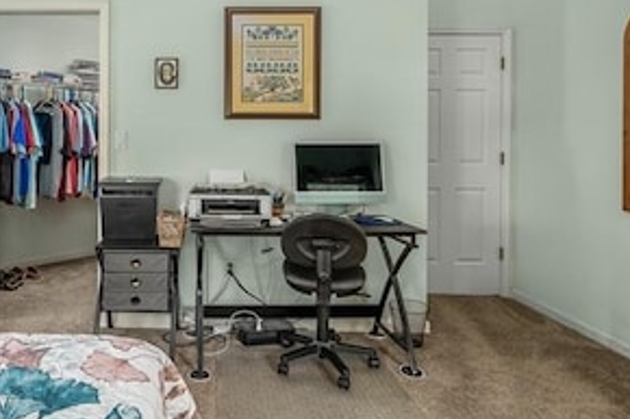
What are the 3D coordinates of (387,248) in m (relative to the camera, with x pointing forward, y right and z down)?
(3.56, 0.39, 0.21)

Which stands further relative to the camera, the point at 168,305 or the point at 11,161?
the point at 11,161

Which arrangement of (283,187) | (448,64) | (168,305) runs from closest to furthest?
(168,305), (283,187), (448,64)

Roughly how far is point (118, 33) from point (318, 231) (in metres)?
1.75

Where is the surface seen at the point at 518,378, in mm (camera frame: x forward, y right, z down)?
(3055, 932, 798)

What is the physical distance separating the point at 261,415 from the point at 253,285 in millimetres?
1145

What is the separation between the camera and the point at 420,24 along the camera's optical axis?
11.3ft

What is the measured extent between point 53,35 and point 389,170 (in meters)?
3.32

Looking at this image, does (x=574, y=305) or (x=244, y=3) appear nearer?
(x=244, y=3)

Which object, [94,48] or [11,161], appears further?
[94,48]

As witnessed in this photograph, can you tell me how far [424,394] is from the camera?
2.82 meters

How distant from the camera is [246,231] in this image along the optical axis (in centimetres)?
289

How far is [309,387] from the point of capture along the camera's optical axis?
2.76 m

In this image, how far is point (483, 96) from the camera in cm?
420

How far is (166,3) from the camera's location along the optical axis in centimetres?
311

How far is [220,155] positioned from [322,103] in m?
0.72

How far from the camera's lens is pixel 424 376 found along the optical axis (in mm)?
2990

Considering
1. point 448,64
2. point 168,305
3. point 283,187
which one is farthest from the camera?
point 448,64

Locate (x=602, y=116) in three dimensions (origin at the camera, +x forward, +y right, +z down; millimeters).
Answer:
(3561, 1626, -595)

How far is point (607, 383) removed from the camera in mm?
3083

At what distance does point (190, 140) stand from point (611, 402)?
2.46 meters

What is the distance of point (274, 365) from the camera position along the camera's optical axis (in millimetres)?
2958

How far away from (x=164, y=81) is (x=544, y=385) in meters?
2.57
